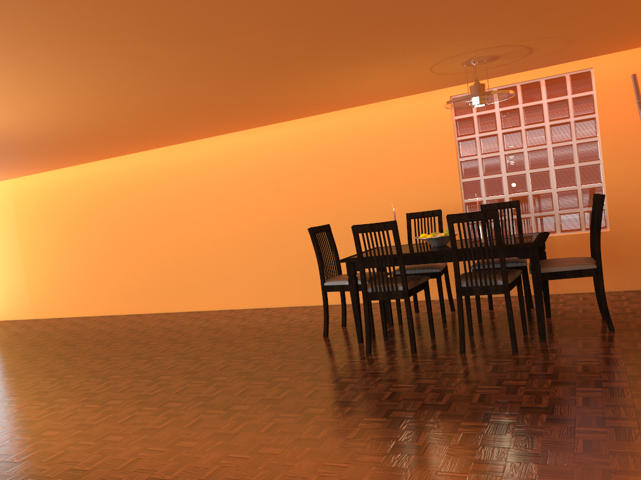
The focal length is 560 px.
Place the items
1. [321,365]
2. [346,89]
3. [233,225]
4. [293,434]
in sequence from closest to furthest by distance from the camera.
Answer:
[293,434], [321,365], [346,89], [233,225]

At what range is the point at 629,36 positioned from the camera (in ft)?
11.1

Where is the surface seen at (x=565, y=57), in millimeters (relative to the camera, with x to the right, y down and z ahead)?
(1643, -1220, 3760)

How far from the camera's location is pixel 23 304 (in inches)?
284

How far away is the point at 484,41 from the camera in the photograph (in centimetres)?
306

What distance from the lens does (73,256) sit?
22.1ft

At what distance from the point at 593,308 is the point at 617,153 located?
1.22 metres

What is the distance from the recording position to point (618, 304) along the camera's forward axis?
12.8 feet

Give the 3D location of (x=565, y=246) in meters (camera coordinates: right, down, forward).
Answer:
(1.94, 0.05, 4.44)

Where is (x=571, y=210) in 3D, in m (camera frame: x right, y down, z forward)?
(1.98, -0.23, 4.42)

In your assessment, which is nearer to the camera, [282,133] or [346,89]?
[346,89]

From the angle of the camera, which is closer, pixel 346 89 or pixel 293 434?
pixel 293 434

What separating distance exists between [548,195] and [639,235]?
71 cm

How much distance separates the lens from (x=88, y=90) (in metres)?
3.01

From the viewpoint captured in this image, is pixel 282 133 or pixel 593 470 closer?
pixel 593 470

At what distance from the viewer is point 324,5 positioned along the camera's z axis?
2.20m

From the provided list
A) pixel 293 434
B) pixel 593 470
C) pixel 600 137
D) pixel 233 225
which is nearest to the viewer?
pixel 593 470

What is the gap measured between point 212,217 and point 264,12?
3807 millimetres

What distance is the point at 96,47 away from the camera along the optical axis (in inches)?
92.4

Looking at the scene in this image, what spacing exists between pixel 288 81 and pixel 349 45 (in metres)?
0.68

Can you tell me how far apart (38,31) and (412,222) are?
3463 millimetres

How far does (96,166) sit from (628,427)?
593cm

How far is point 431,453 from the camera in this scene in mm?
2025
